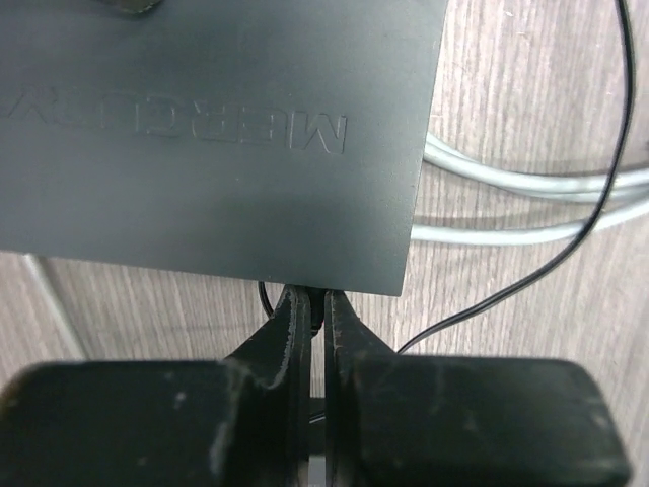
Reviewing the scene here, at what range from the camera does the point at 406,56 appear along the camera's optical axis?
112 mm

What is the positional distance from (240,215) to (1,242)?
8.3 centimetres

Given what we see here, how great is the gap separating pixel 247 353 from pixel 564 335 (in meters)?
0.18

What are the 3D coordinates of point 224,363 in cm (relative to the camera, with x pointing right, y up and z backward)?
(-0.9, -1.0, -3.4)

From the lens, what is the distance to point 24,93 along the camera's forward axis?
0.12 m

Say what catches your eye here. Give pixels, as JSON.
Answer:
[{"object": "thin black cord", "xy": [568, 254]}, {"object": "plug", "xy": [316, 308]}]

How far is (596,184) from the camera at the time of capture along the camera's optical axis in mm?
160

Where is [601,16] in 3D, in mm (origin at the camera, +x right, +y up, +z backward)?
(103, 86, -148)

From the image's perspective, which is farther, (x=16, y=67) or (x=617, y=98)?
(x=617, y=98)

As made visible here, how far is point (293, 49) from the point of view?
111 mm

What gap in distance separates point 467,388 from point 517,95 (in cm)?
15.6

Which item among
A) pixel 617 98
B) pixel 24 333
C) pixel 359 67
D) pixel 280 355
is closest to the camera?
pixel 280 355

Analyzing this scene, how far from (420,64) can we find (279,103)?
0.137 feet

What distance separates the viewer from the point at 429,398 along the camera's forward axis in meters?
0.03

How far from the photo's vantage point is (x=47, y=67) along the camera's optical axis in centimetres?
11.7

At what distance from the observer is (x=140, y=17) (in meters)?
0.11

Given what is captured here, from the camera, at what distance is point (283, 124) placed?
117mm

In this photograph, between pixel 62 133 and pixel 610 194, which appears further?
pixel 610 194
